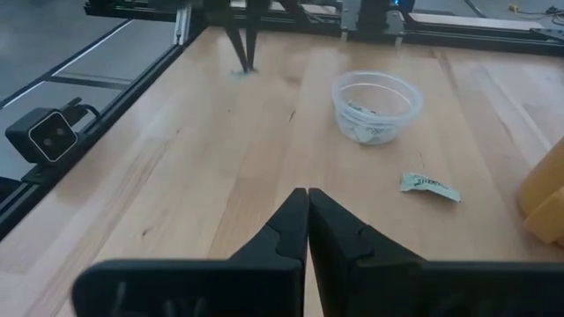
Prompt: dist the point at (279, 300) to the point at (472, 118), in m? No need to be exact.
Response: 0.46 m

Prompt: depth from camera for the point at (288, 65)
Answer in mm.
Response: Maybe 499 mm.

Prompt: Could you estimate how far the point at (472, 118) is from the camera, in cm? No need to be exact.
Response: Estimated at 40 cm.

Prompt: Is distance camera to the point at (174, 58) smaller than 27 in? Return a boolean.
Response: True

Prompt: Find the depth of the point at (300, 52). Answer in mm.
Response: It's 538 mm away.

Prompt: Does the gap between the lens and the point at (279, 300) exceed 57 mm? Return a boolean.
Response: False

